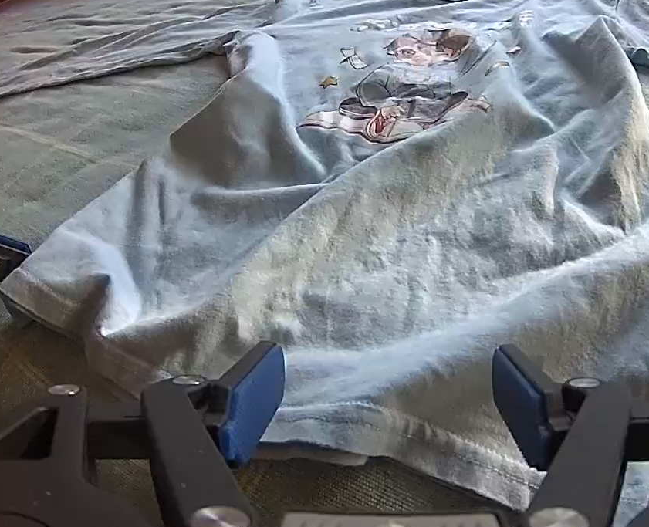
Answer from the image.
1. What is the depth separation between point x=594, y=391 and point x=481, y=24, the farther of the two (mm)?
Around 348 millimeters.
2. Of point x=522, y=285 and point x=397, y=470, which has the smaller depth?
Point x=397, y=470.
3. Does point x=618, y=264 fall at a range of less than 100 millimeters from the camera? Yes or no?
No.
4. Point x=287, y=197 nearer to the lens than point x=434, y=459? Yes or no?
No.
